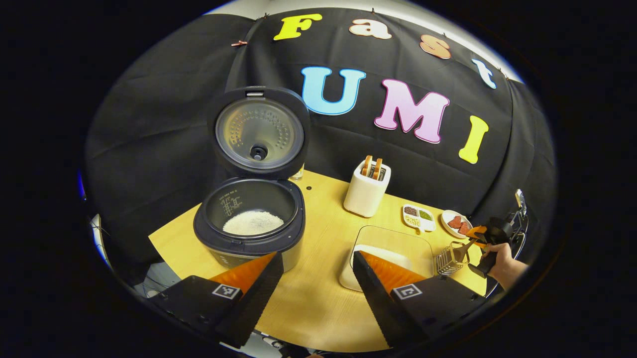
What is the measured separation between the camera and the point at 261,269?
0.347ft

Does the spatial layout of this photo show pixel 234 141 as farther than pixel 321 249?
No

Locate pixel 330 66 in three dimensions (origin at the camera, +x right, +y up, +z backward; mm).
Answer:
(63, 669, -604)

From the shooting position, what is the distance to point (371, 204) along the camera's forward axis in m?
0.52

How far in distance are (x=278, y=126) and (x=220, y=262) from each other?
0.34 m

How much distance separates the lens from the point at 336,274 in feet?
1.07

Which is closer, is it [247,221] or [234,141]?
[234,141]

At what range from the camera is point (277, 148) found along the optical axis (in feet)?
1.18

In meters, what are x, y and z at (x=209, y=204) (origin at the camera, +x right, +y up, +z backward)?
(-0.236, -0.056, -0.285)

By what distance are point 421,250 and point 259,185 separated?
20.05 inches

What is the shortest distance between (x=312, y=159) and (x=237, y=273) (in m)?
0.77

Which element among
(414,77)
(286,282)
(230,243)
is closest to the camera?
(230,243)

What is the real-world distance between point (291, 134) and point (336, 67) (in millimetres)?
623

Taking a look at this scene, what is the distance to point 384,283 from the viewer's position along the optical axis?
0.08 m

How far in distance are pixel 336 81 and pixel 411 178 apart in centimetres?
67.1

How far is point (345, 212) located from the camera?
56.6 centimetres

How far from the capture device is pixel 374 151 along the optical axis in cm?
72.9

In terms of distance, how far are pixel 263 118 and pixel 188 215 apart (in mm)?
445

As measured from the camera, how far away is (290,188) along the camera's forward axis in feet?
1.27

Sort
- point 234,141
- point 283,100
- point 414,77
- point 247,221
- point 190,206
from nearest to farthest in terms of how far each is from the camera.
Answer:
point 283,100 < point 234,141 < point 247,221 < point 414,77 < point 190,206

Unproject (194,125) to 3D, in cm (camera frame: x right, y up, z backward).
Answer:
(-70.5, 36.7, -64.9)

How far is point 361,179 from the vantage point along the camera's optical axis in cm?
49.9

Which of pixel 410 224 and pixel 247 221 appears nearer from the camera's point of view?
pixel 247 221
